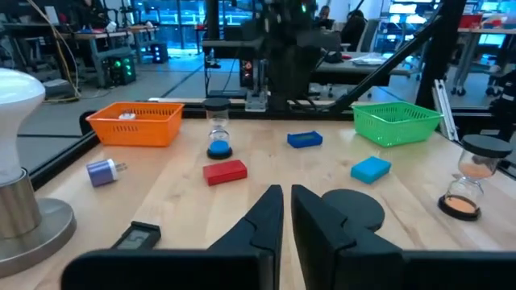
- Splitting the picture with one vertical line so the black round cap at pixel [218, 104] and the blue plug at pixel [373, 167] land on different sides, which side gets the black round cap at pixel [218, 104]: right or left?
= left
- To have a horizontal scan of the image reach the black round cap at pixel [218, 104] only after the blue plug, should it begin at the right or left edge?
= right
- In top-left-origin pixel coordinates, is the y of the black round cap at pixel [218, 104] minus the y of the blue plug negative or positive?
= negative
